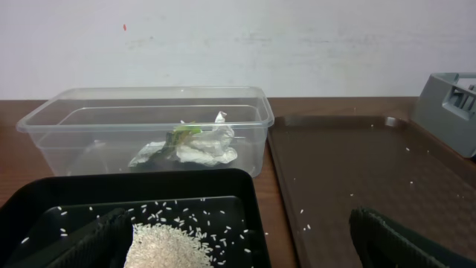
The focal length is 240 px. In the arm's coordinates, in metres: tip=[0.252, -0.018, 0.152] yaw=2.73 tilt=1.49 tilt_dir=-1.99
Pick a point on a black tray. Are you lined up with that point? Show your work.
Black tray: at (32, 219)
Where the gripper would land if lowered straight down: below the picture
Offset right in the picture: about -0.235 m
Offset up in the picture: about 0.123 m
Picture right, in the arm's axes = (cos(yaw), sin(yaw)) = (cos(2.73), sin(2.73)) = (-0.916, 0.400)
Picture up, in the arm's axes = (-sin(yaw), cos(yaw)) = (-0.400, -0.916)
Move = offset right * picture right + offset up * picture up = -0.235 * (-0.916, 0.400) + 0.123 * (-0.400, -0.916) = (0.166, -0.207) m
Goal = tip + move = (0.252, -0.018) + (0.166, -0.207) = (0.418, -0.225) m
Distance to move = sqrt(0.166^2 + (-0.207)^2) = 0.265 m
Lined up (within 0.02 m)? 0.265 >= 0.02, so no
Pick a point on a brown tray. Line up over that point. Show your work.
Brown tray: at (354, 161)
Where the gripper would land if lowered straight down: below the picture
Offset right in the picture: about 0.198 m
Offset up in the picture: about 0.254 m
Picture right, in the arm's axes = (cos(yaw), sin(yaw)) = (cos(2.73), sin(2.73)) = (-0.916, 0.400)
Picture up, in the arm's axes = (-sin(yaw), cos(yaw)) = (-0.400, -0.916)
Move = offset right * picture right + offset up * picture up = 0.198 * (-0.916, 0.400) + 0.254 * (-0.400, -0.916) = (-0.283, -0.153) m
Goal = tip + move = (0.252, -0.018) + (-0.283, -0.153) = (-0.031, -0.171) m
Distance to move = sqrt((-0.283)^2 + (-0.153)^2) = 0.322 m
Lined up before moving (within 0.02 m)? 0.322 >= 0.02, so no
